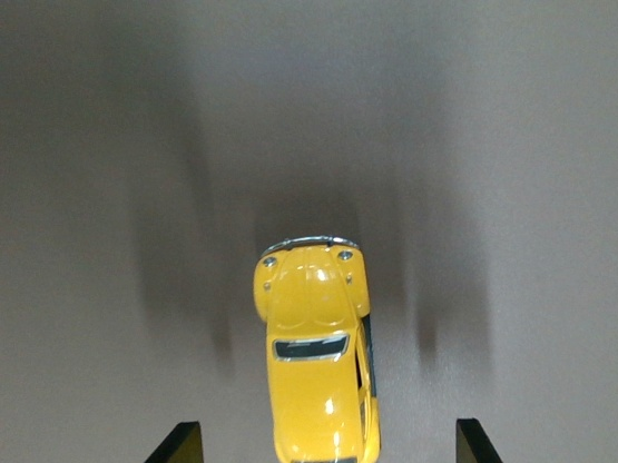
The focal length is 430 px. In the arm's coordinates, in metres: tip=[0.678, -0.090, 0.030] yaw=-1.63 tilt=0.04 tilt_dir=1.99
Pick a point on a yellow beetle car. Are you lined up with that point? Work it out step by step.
Yellow beetle car: at (310, 289)
Going straight down, the gripper lands at: (330, 425)
Gap right in the image ≈ -0.004 m
Gap up in the image ≈ 0.055 m
Image right, in the arm's axes = (cos(yaw), sin(yaw)) = (cos(-1.63), sin(-1.63)) = (-0.059, -0.998)
Image up, in the arm's axes = (-sin(yaw), cos(yaw)) = (0.998, -0.059)
Move = gap right × image right + gap up × image up = -0.004 × (-0.059, -0.998) + 0.055 × (0.998, -0.059) = (0.055, 0.001) m
Target = tip + move = (0.678, -0.090) + (0.055, 0.001) = (0.733, -0.089) m
Length of the move = √(0.055² + 0.001²) = 0.055 m
Lined up (within 0.02 m)? 0.055 ≥ 0.02, so no
